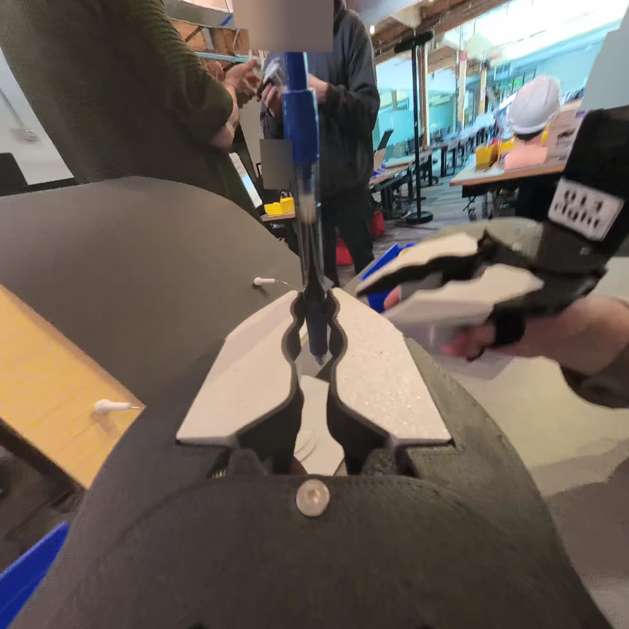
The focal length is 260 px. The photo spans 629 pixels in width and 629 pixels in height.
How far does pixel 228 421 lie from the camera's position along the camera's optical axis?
67 mm

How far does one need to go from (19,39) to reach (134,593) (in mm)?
962

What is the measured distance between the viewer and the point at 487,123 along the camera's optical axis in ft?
16.174

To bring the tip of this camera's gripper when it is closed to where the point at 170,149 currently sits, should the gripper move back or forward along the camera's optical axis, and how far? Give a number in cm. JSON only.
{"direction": "forward", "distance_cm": 52.2}

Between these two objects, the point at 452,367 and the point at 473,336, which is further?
the point at 452,367

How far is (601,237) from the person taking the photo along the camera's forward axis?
0.565 feet

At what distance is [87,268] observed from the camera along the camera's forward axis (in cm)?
26.2

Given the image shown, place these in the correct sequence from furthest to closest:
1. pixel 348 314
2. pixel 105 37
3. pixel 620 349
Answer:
pixel 105 37 → pixel 620 349 → pixel 348 314

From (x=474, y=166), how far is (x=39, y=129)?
4557 millimetres

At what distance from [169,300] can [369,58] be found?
130.4 centimetres

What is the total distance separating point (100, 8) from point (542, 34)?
23.254 feet

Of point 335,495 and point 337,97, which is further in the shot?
point 337,97

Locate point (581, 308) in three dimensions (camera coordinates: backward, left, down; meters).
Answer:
(-0.196, -0.198, -0.005)

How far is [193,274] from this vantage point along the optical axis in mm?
309

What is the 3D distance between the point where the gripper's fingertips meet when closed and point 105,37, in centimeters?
82.0

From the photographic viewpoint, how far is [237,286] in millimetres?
325

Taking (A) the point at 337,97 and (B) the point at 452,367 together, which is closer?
(B) the point at 452,367

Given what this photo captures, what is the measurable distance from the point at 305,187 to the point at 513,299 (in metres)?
0.135

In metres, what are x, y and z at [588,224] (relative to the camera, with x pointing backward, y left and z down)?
(-0.176, -0.182, -0.060)

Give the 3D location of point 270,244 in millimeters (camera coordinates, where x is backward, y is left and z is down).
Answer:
(-402, 68, -107)

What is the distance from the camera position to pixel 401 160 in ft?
13.995

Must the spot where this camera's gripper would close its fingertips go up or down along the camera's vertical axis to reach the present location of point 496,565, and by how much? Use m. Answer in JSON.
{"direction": "down", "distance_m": 0.050}

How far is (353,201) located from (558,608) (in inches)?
59.40

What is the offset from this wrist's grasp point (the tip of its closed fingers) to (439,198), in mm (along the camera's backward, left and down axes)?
(-4578, -2229, -2073)

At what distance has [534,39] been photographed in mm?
4507

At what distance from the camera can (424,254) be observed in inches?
7.25

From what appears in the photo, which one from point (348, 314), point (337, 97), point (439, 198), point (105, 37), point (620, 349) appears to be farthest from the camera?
point (439, 198)
